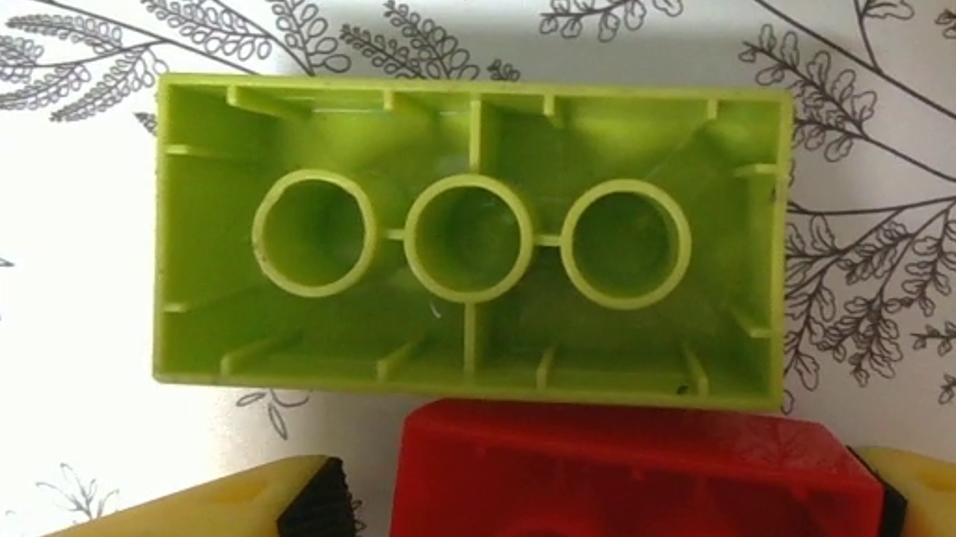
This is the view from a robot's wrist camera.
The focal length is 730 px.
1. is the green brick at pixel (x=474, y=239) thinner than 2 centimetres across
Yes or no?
No
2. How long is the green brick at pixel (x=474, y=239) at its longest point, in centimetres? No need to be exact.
Roughly 6 centimetres
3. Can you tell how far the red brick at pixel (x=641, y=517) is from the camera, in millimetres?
Roughly 75 millimetres
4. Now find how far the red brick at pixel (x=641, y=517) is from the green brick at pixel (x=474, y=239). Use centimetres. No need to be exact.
Roughly 4 centimetres
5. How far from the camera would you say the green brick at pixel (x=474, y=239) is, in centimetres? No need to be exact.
Roughly 9 centimetres
